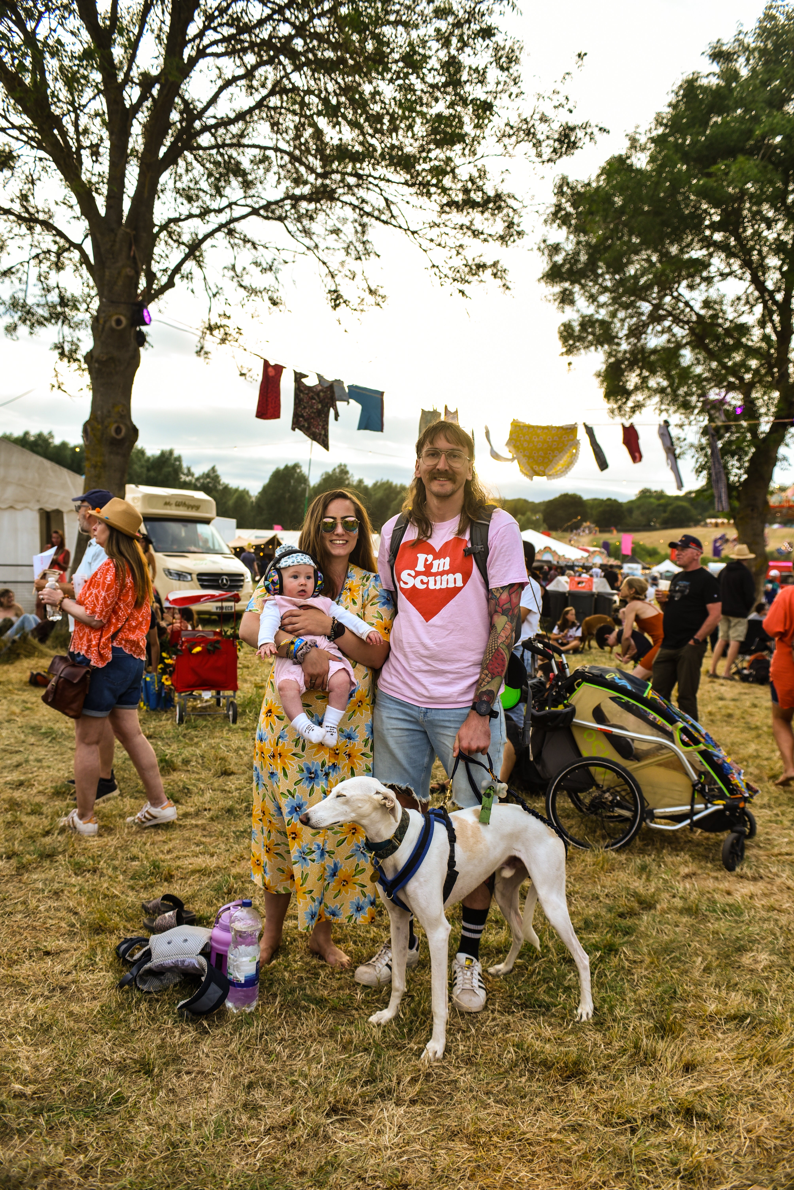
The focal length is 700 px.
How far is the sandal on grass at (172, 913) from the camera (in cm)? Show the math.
Opposite edges: (143, 919), (195, 919)
Physical size ≈ 25.4 cm
Apparent size = 195 − 143 = 52 px
Depth = focal length × physical size ÷ apparent size = 700 × 25.4 ÷ 52 = 341.9 cm
